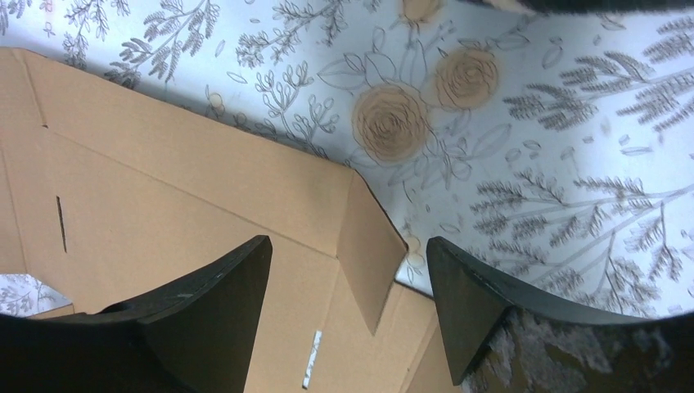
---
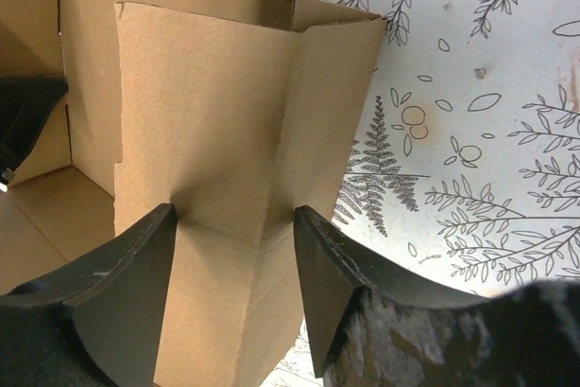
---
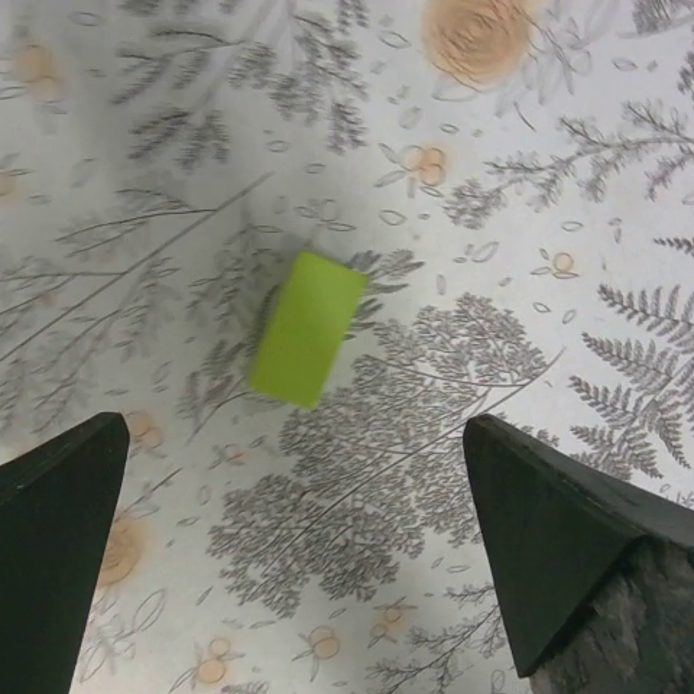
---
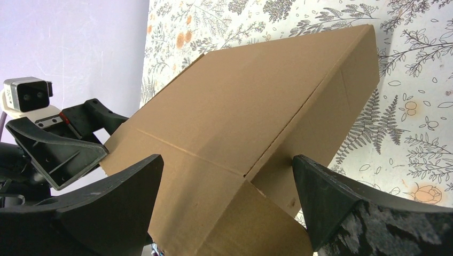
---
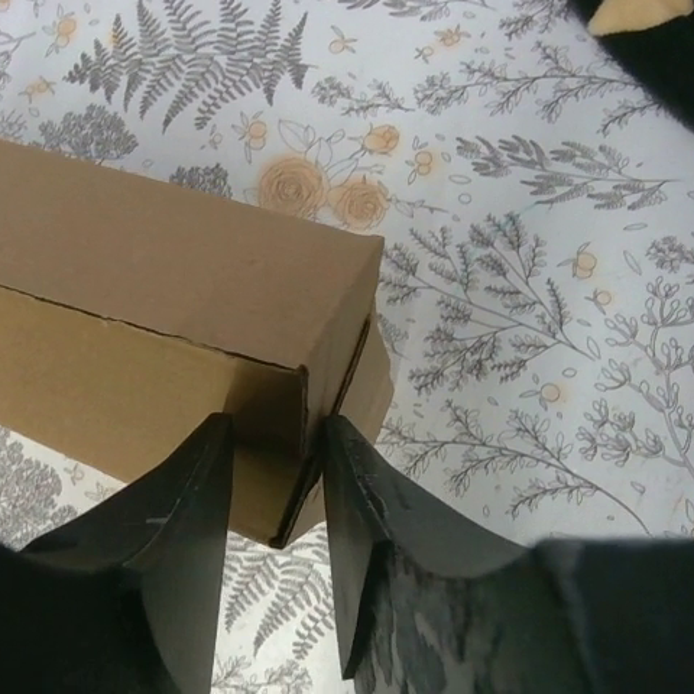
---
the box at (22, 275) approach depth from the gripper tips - 2.6cm
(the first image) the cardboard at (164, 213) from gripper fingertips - 17.5cm
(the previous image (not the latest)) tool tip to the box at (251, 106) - 5.6cm
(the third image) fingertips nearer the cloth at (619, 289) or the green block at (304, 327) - the green block
